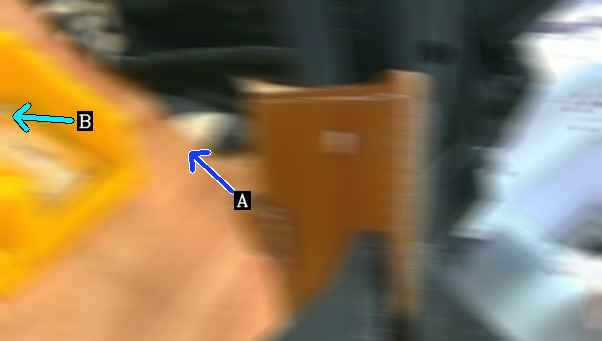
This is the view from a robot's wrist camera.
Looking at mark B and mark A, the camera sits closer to mark B.
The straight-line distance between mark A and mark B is 170 millimeters.
